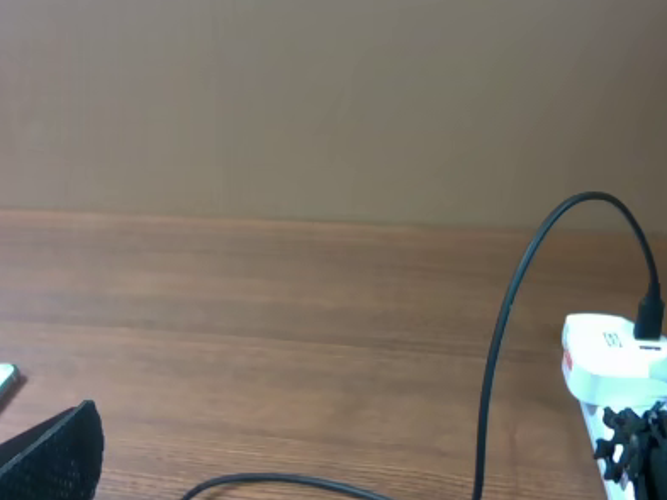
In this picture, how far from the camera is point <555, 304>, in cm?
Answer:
around 46.7 cm
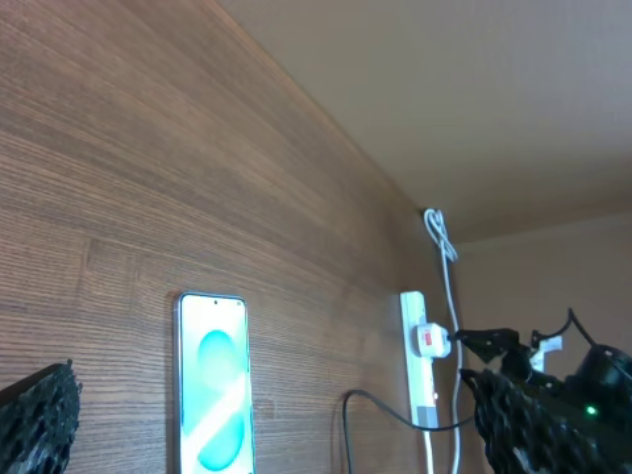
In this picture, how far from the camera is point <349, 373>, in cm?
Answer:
around 49.2 cm
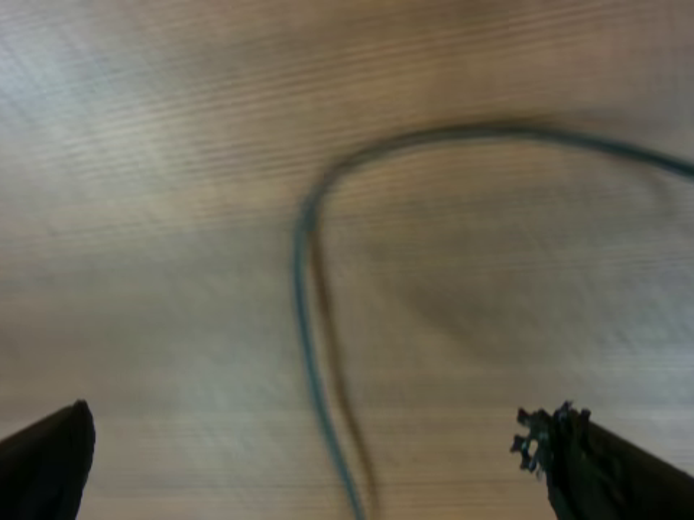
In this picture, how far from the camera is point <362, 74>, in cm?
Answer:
around 14.7 cm
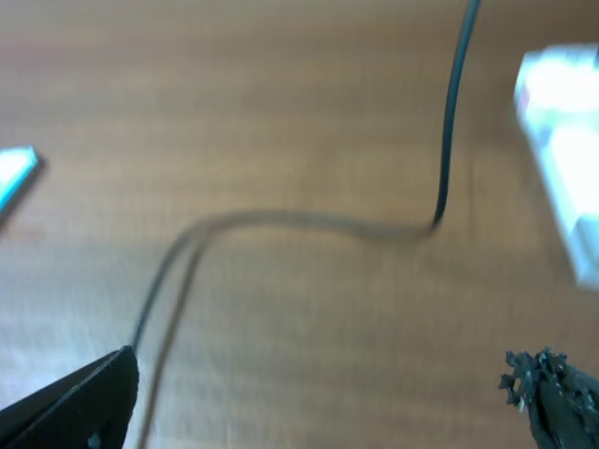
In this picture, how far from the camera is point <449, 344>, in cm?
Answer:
around 19.1 cm
